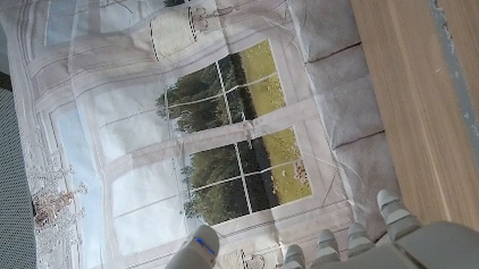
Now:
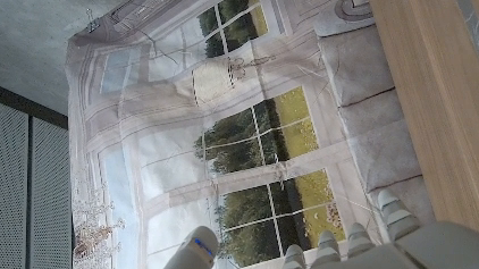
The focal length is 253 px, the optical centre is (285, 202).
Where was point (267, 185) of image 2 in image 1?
[234, 144]
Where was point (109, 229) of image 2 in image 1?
[70, 195]
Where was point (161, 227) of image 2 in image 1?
[126, 189]
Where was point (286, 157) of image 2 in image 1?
[253, 115]
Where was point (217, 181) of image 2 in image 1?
[182, 140]
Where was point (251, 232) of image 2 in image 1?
[219, 190]
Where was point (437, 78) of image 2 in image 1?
[395, 28]
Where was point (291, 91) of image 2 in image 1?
[257, 45]
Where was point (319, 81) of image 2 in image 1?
[286, 34]
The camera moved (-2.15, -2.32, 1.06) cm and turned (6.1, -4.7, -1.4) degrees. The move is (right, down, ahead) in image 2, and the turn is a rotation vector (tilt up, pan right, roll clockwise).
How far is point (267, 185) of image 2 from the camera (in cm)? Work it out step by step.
In image 1: (234, 144)
Lens distortion: small, but non-square pixels can throw off triangulation
Depth by eye ≈ 53.2 cm
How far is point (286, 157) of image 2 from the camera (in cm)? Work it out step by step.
In image 1: (253, 115)
Lens distortion: small, but non-square pixels can throw off triangulation
Depth by eye ≈ 55.1 cm
